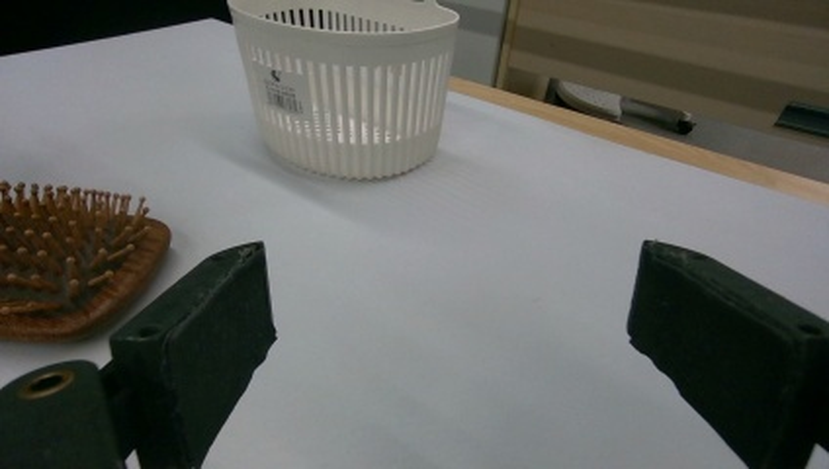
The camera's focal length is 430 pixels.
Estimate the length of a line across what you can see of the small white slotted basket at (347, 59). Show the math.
Physical size: about 13.4 cm
Opposite edges: (251, 89), (446, 89)
Size in pixels = 446 - 251 = 195 px
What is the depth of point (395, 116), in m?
0.279
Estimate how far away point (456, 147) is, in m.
0.353
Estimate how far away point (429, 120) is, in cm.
29.9
